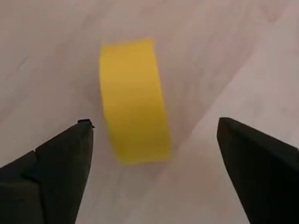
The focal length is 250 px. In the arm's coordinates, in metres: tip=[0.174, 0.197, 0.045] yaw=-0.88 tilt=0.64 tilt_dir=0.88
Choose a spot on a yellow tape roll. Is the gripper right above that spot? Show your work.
Yellow tape roll: pixel (134, 99)
Spot straight below the gripper: (155, 127)
Offset right in the image ≈ -0.007 m
Offset up in the image ≈ 0.010 m
Image right, in the arm's axes = (cos(yaw), sin(yaw)) = (cos(-0.88), sin(-0.88)) = (0.637, -0.771)
Image up, in the arm's axes = (-sin(yaw), cos(yaw)) = (0.771, 0.637)
Move = offset right · image right + offset up · image up = -0.007 · (0.637, -0.771) + 0.010 · (0.771, 0.637) = (0.003, 0.012) m
Target = tip + move = (0.174, 0.197) + (0.003, 0.012) = (0.177, 0.209) m
Length of the move = √(0.003² + 0.012²) = 0.012 m
Lined up (within 0.02 m)? 0.012 < 0.02, so yes
